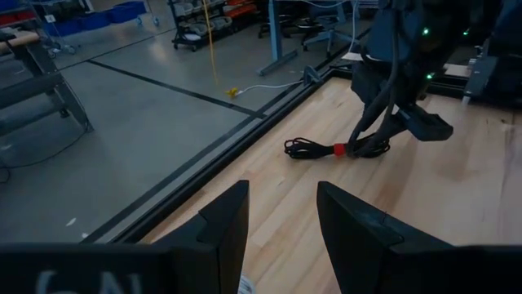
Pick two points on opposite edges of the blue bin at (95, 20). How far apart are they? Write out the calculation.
True size ≈ 45.3 cm
Edge pixels: (80, 24), (107, 17)
Size in pixels = √((107 - 80)² + (24 - 17)²) = 28 px
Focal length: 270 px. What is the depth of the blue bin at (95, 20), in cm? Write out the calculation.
Distance = focal length × true size / size in pixels = 270 × 45.3 / 28 = 436.8 cm
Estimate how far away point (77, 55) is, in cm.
432.7
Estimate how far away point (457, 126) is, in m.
0.500
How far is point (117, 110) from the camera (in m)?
2.615
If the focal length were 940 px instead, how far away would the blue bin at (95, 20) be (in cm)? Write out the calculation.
Distance = focal length × true size / size in pixels = 940 × 45.3 / 28 = 1520.8 cm
